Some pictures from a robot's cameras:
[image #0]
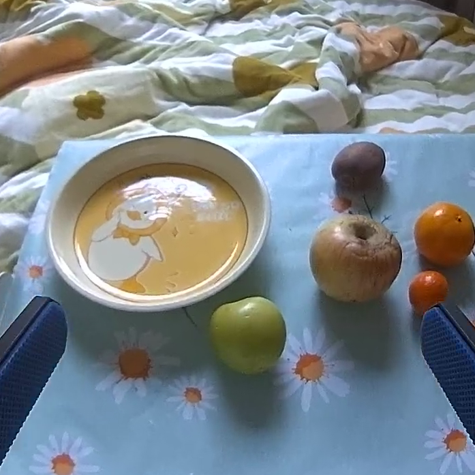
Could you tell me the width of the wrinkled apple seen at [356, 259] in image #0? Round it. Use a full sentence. To fit around the wrinkled apple seen at [356, 259] in image #0, the fingers should spread 3 in.
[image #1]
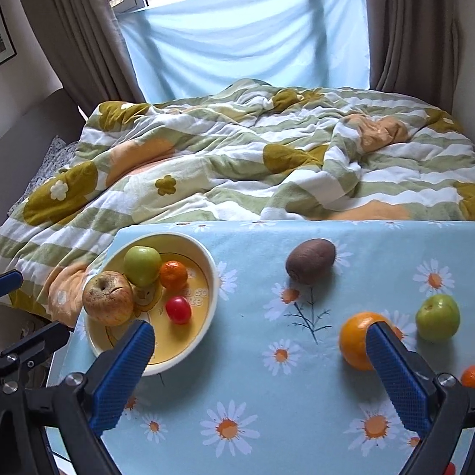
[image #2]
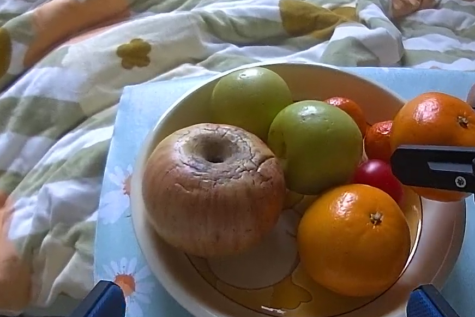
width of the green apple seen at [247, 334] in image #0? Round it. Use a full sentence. To fit around the green apple seen at [247, 334] in image #0, the fingers should spread 2 in.
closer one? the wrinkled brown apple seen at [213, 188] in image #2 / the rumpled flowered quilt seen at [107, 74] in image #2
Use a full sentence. Of the wrinkled brown apple seen at [213, 188] in image #2 and the rumpled flowered quilt seen at [107, 74] in image #2, nearest the camera position is the wrinkled brown apple.
